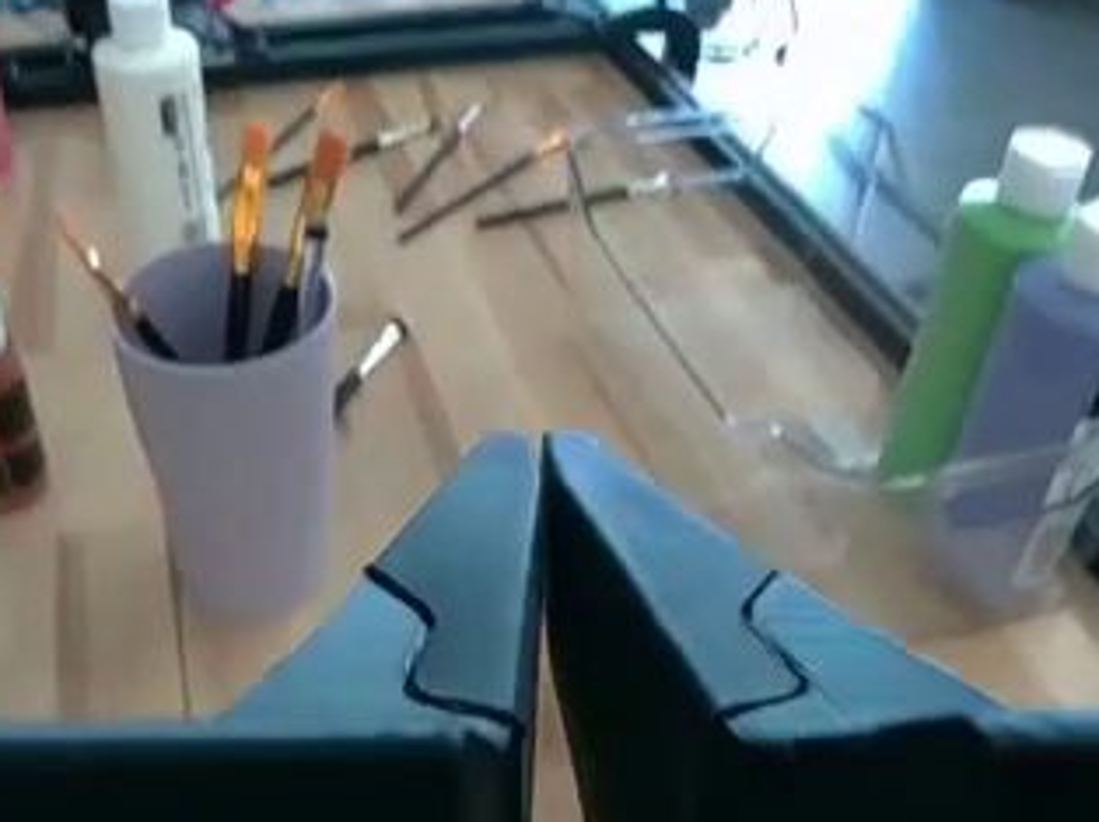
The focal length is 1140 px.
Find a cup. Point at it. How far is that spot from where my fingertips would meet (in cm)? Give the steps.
Where the fingertips would meet: pixel (559, 487), depth ≈ 10.9 cm
Cup: pixel (229, 414), depth ≈ 36.4 cm
Forward = object depth − fingertip depth = 36.4 − 10.9 = 25.5 cm
Right of the fingertips ≈ -8.1 cm
Down from the fingertips ≈ 2.0 cm
Total distance = √(forward² + right² + down²) = √(25.5² + (-8.1)² + 2.0²) = 26.8 cm
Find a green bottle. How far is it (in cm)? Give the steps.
Pixel: (1013, 204)
Edges: (929, 469), (1042, 126)
Apparent span = √((1042 − 929)² + (469 − 126)²) = 361 px
True span ≈ 13.8 cm
Distance from the camera = focal length × true span / apparent span = 1140 × 13.8 / 361 = 43.6 cm
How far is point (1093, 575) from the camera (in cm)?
45.5
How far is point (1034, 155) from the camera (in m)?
0.40
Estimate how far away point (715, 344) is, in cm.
58.0
